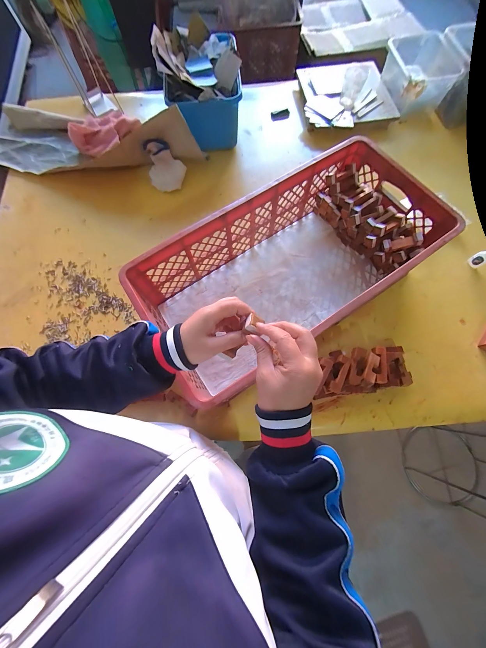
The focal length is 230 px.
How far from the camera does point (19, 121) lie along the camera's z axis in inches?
31.32

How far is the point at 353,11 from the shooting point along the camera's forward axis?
125.3 cm

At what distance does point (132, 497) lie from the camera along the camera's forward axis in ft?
0.594

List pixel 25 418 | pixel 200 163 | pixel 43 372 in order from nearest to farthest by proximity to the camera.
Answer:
1. pixel 25 418
2. pixel 43 372
3. pixel 200 163

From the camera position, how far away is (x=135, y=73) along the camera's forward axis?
53.61 inches

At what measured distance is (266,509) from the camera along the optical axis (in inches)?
9.28

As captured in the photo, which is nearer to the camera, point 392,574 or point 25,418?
point 25,418

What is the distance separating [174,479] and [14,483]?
0.107m

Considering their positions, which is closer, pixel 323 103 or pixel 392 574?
pixel 323 103

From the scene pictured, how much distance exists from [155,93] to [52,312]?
0.871 m

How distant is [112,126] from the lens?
2.449 feet

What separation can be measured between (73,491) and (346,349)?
0.571 metres

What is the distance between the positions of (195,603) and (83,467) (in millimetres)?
115

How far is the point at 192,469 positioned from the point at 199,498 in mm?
24

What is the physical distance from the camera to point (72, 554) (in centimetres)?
14.4

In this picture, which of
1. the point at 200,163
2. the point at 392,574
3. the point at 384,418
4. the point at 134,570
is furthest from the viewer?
the point at 392,574

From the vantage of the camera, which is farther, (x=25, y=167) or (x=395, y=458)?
(x=395, y=458)

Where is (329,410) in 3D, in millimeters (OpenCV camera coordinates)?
(200, 201, 539)

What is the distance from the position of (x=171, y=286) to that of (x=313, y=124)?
0.717 m

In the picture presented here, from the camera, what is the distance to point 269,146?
2.630ft

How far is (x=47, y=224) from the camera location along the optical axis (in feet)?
2.317

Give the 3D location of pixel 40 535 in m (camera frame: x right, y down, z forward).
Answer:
(-0.120, 0.125, 0.138)

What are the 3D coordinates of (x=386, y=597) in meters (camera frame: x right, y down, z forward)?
(0.600, 1.143, 0.971)
